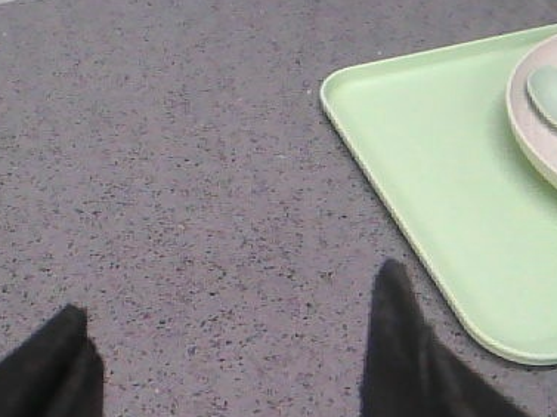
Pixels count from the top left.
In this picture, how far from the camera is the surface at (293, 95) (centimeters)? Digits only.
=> 53.5
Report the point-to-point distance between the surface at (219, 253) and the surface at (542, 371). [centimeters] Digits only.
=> 18.0
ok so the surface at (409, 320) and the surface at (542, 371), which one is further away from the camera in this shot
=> surface at (542, 371)
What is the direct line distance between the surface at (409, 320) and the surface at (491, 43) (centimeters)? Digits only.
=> 49.8
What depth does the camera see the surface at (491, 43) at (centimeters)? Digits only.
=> 56.2
